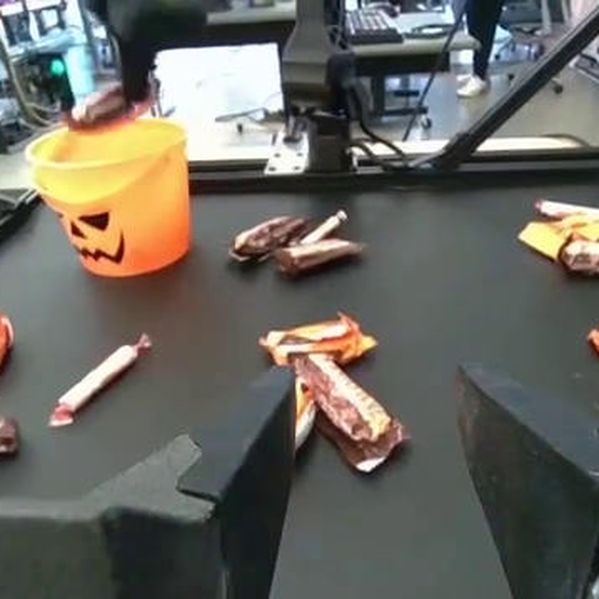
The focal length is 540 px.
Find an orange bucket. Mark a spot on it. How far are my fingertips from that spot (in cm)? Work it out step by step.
Where the fingertips would meet: pixel (376, 398), depth ≈ 11.0 cm
Orange bucket: pixel (112, 172), depth ≈ 45.0 cm
Ahead = object depth - fingertip depth = 45.0 - 11.0 = 34.0 cm
Right of the fingertips ≈ -18.8 cm
Down from the fingertips ≈ -12.8 cm
Distance = √(ahead² + right² + down²) = √(34.0² + (-18.8)² + (-12.8)²) = 40.9 cm
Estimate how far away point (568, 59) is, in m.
0.597
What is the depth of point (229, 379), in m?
0.385
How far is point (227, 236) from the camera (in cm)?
57.6
